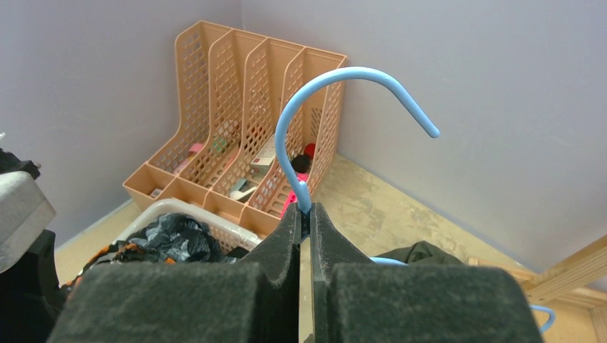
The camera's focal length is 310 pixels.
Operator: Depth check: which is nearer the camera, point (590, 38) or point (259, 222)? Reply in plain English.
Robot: Going with point (590, 38).
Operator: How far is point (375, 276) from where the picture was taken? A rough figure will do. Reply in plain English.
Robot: That's 3 cm.
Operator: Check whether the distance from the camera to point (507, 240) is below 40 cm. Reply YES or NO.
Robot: NO.
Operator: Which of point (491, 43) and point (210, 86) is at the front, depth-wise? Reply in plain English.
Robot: point (491, 43)
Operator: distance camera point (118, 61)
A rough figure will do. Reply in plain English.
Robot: Maybe 56 cm.
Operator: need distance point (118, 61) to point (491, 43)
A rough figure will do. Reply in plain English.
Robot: About 61 cm, straight-line.
